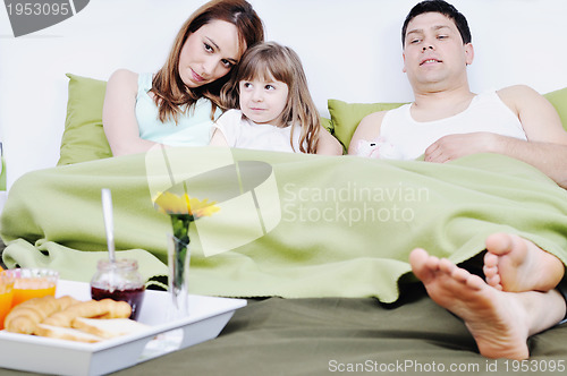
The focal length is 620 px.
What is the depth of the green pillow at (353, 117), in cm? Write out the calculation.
Edge pixels: (327, 103), (406, 103)
Physical span ≈ 28.2 cm
Apparent span = 406 − 327 = 79 px
Depth = focal length × physical span / apparent span = 620 × 28.2 / 79 = 221.3 cm
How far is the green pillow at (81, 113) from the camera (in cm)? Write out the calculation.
Edge pixels: (91, 78), (82, 162)
Physical span ≈ 28.7 cm
Apparent span = √((91 − 82)² + (162 − 78)²) = 84 px
Depth = focal length × physical span / apparent span = 620 × 28.7 / 84 = 211.8 cm
